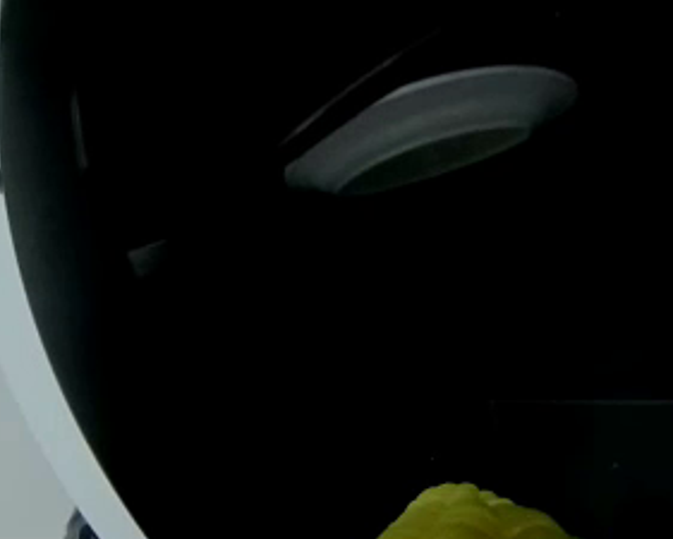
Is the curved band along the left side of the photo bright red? No, the curved band on the left is pale grey or white.
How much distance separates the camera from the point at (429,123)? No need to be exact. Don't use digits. One hundred seventy-four millimetres.
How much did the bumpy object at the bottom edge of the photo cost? Can't tell from the photo.
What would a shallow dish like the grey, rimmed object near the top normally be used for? If it is a dish, as it looks to be, it would normally be used to hold or serve food.
